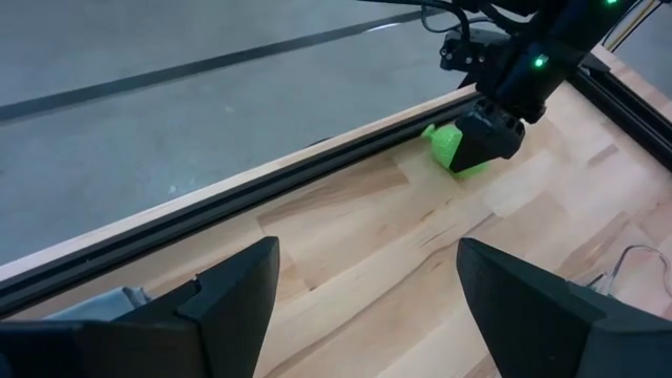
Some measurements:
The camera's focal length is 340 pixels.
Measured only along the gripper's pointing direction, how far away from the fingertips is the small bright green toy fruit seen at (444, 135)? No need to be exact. 0.29 m
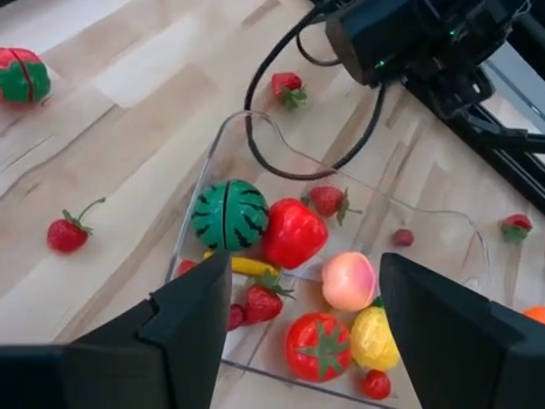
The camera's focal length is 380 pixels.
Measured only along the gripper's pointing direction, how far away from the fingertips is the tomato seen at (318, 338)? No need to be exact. 0.14 m
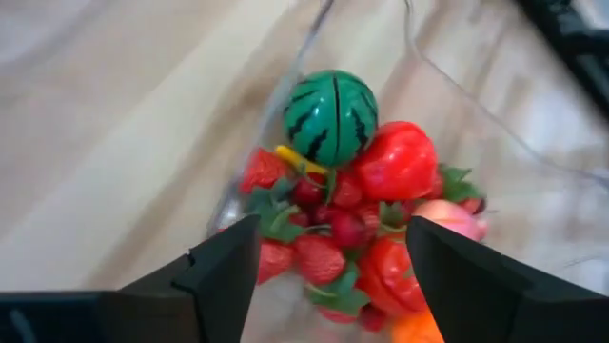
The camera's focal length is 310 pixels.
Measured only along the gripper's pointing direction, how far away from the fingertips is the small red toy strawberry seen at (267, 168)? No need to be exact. 0.07 m
